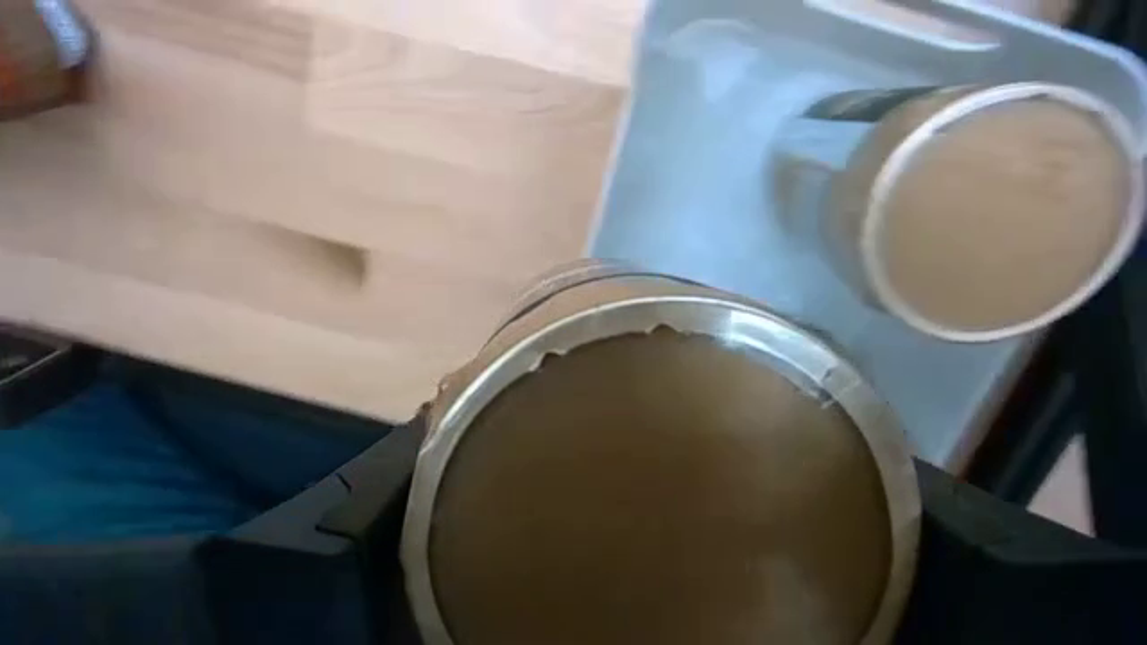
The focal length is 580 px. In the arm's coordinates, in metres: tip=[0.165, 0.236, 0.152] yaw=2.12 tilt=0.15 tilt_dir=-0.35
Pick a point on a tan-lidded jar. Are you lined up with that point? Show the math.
Tan-lidded jar: pixel (655, 484)
Where the gripper would land: (633, 422)
Gap right in the image ≈ 0.003 m
Gap up in the image ≈ 0.018 m, after correcting for the viewing angle (in raw pixels, the point is below the landing spot)
Image right, in the arm's axes = (cos(yaw), sin(yaw)) = (cos(2.12), sin(2.12)) = (-0.522, 0.853)
Image up, in the arm's axes = (-sin(yaw), cos(yaw)) = (-0.853, -0.522)
Move = gap right * image right + gap up * image up = 0.003 * (-0.522, 0.853) + 0.018 * (-0.853, -0.522) = (-0.017, -0.007) m
New position = tip + move = (0.165, 0.236) + (-0.017, -0.007) = (0.148, 0.229) m
Distance to move = sqrt((-0.017)^2 + (-0.007)^2) = 0.018 m
Lined up (within 0.02 m)? 0.018 < 0.02, so yes
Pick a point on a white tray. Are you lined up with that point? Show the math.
White tray: pixel (719, 124)
Where the gripper would land: (633, 422)
Gap right in the image ≈ 0.027 m
Gap up in the image ≈ 0.035 m
Image right, in the arm's axes = (cos(yaw), sin(yaw)) = (cos(2.12), sin(2.12)) = (-0.522, 0.853)
Image up, in the arm's axes = (-sin(yaw), cos(yaw)) = (-0.853, -0.522)
Move = gap right * image right + gap up * image up = 0.027 * (-0.522, 0.853) + 0.035 * (-0.853, -0.522) = (-0.044, 0.005) m
New position = tip + move = (0.165, 0.236) + (-0.044, 0.005) = (0.121, 0.241) m
Distance to move = sqrt((-0.044)^2 + 0.005^2) = 0.044 m
Lined up (within 0.02 m)? 0.044 >= 0.02, so no
